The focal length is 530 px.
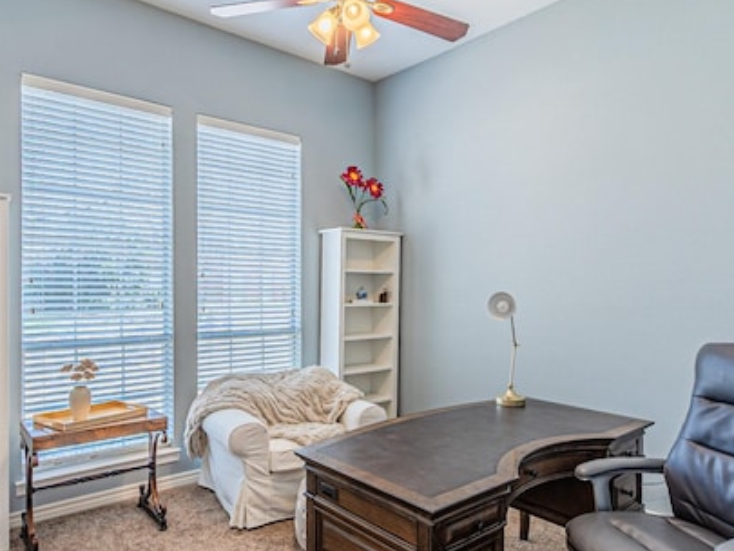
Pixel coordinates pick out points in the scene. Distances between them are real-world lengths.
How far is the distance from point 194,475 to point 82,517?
733 millimetres

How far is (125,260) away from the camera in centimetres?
337

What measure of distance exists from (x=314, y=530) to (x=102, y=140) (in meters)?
2.68

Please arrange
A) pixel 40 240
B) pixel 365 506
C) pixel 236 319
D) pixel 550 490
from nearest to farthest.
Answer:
1. pixel 365 506
2. pixel 550 490
3. pixel 40 240
4. pixel 236 319

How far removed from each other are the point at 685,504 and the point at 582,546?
0.50 m

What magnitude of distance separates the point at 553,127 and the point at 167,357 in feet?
9.59

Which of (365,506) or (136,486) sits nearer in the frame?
(365,506)

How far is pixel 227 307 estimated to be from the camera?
381cm

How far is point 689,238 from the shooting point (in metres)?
2.81

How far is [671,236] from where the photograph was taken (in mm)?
2883

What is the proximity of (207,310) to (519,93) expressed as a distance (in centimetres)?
259

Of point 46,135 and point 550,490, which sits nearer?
point 550,490

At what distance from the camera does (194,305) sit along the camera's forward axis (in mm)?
3636

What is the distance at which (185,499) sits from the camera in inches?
130

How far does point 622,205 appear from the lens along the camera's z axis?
10.1ft

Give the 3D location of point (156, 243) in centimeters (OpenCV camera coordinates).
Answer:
(-137, -20, 350)

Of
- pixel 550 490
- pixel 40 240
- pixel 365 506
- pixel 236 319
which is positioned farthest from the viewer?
pixel 236 319

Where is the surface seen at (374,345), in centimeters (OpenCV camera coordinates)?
(6, 61, 454)

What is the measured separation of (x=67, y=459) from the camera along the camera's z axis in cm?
313

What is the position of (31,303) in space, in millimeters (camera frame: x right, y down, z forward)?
(-1909, 166, 3027)

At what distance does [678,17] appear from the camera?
9.48 ft

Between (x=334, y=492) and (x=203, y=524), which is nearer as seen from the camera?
(x=334, y=492)

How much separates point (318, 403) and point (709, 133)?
2.69 metres
